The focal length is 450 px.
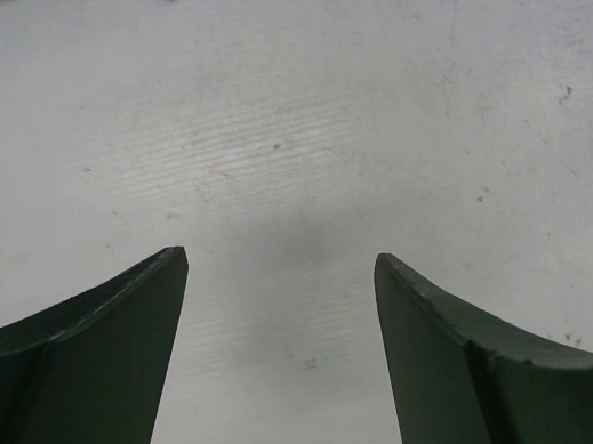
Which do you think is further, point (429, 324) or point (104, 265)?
point (104, 265)

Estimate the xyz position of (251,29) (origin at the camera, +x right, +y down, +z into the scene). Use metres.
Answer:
(-0.026, -0.112, 0.257)

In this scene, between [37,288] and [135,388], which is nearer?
[135,388]

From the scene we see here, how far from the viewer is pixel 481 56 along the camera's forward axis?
0.264m

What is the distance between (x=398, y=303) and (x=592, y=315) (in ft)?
0.737

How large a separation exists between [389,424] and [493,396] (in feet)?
0.773

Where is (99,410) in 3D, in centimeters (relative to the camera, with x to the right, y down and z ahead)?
(-3.9, 3.7, 8.8)

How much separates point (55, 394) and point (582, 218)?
0.962 ft

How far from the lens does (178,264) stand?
14.4 cm

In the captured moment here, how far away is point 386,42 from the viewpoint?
0.261 m

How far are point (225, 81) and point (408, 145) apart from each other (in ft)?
0.372

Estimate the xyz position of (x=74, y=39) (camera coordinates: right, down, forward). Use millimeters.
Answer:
(-127, -105, 252)

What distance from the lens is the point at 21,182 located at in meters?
0.255

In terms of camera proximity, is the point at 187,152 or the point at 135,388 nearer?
the point at 135,388

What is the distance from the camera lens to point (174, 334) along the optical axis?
0.139 metres

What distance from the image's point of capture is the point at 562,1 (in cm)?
26.5

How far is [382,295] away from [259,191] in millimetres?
138

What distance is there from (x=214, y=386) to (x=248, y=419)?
2.9 cm

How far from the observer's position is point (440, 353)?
3.25 inches

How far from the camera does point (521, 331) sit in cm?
8.5

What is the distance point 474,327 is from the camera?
0.085 metres
